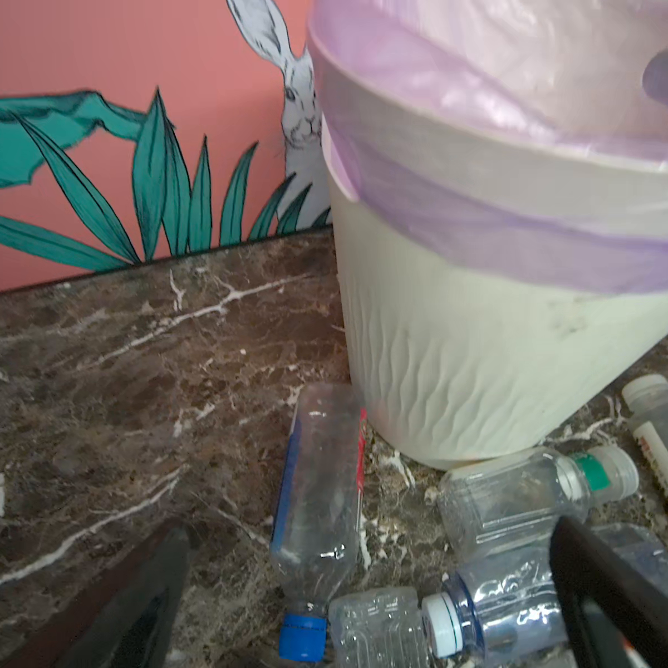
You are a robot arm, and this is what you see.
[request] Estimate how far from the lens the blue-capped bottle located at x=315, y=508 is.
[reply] 10.7 inches.
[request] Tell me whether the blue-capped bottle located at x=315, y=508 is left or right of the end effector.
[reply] Left.
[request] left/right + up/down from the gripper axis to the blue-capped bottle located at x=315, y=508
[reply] 1.3 inches to the left and 5.8 inches down.
